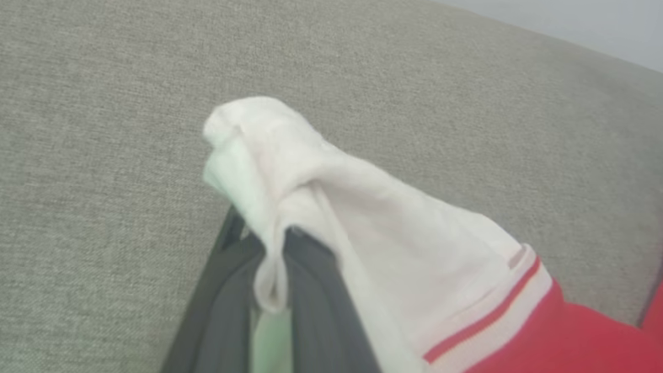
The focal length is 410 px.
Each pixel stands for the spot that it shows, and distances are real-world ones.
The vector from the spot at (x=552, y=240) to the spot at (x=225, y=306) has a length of 208 mm.
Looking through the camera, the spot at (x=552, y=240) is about 228 mm away.
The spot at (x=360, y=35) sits 285 mm from the camera.
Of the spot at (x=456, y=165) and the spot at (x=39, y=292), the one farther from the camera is the spot at (x=456, y=165).
